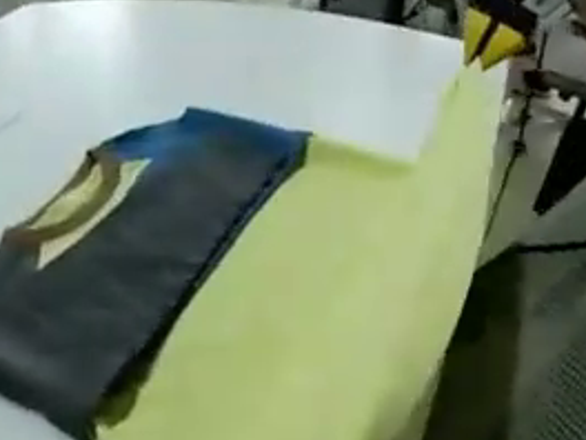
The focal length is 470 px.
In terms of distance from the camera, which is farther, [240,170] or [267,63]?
[267,63]

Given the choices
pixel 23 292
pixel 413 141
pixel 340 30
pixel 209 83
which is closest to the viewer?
pixel 23 292

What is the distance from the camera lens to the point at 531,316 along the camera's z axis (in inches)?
10.10

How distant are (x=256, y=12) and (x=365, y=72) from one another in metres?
0.32

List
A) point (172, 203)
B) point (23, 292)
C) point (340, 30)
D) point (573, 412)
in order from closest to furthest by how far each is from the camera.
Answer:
point (573, 412) → point (23, 292) → point (172, 203) → point (340, 30)

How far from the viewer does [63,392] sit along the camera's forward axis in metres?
0.25

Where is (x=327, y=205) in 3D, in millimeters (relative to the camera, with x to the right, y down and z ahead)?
(28, -12, 392)

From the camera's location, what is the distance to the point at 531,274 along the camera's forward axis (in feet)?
0.91

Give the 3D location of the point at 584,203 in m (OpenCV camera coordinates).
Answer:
(0.180, -0.015, 0.253)

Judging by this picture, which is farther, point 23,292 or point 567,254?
point 23,292

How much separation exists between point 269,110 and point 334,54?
185 mm

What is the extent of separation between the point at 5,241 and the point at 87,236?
0.287ft

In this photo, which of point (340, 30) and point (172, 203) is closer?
point (172, 203)

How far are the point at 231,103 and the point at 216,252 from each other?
236 millimetres

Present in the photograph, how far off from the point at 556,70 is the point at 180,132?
1.61 metres

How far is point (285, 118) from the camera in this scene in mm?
497

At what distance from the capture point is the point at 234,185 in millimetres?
405

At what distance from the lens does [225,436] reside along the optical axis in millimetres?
245

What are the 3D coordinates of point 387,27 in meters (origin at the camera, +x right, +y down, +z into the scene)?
(0.150, -0.325, 0.733)

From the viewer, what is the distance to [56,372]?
10.34 inches

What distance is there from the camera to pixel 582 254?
0.24 meters

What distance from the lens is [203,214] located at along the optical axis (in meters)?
0.38

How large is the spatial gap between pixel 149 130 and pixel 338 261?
26.3cm
